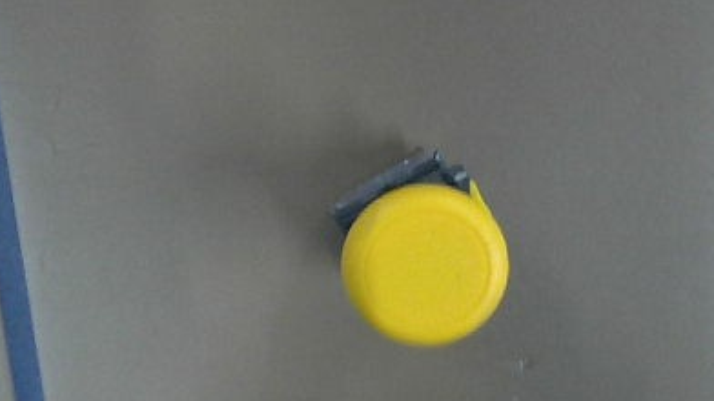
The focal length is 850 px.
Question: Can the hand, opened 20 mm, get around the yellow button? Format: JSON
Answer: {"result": false}

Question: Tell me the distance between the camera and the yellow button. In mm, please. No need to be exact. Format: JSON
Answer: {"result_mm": 202}

